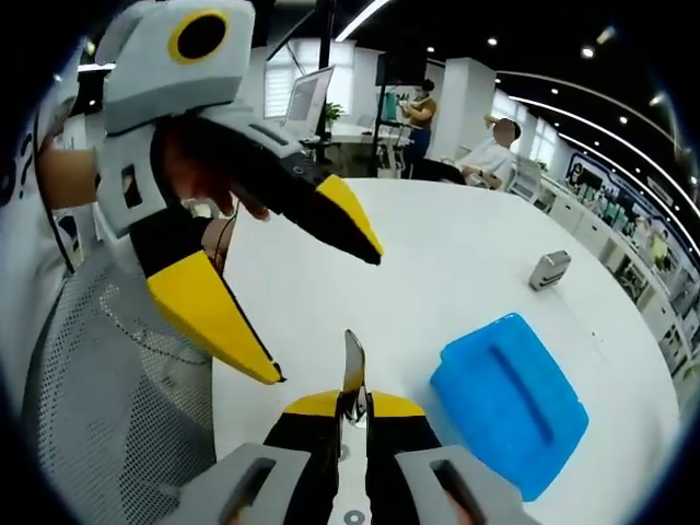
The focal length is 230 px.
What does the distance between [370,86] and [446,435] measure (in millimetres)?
4631

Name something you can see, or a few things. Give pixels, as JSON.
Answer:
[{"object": "tweezers", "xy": [352, 366]}]

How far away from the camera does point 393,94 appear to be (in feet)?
4.353

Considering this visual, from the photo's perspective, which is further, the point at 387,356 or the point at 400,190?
the point at 400,190

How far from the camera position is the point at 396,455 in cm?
5.1

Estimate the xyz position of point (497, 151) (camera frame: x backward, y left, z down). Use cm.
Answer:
(-146.0, -121.3, -106.5)

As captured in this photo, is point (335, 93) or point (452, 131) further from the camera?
point (335, 93)

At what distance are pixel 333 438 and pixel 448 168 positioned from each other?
2.104 meters

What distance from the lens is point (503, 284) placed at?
0.332 m

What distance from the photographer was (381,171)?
6.698 ft

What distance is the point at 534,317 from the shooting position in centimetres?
27.8

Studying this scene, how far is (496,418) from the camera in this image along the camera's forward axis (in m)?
0.169

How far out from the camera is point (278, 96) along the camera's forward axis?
117.33 inches

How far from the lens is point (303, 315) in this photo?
260 millimetres

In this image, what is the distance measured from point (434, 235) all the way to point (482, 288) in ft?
0.489

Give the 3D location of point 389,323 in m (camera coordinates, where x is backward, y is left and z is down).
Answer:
(-0.261, -0.042, 0.053)

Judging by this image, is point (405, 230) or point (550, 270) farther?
point (405, 230)

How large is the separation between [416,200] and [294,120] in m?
0.528
